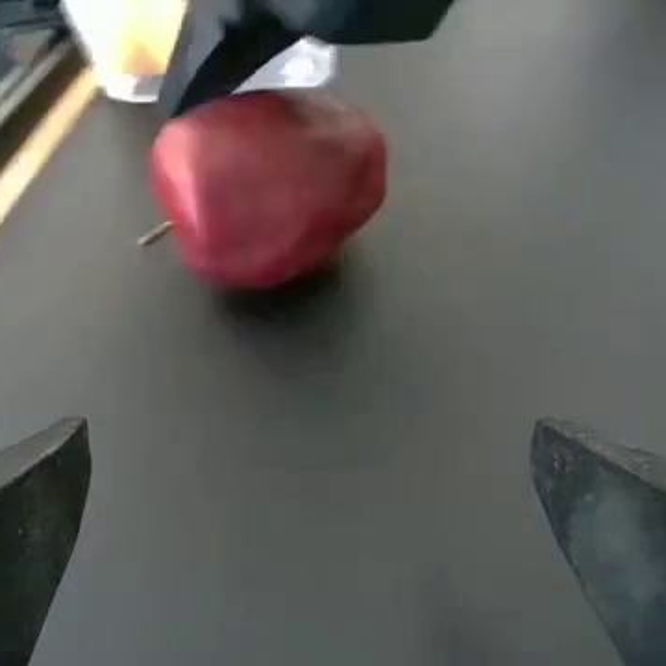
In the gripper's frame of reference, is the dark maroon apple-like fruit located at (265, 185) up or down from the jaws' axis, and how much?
Move 4 cm up.
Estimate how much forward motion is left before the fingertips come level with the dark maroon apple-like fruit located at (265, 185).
9 cm more.
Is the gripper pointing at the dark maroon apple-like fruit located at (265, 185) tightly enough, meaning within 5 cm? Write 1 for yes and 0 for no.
1
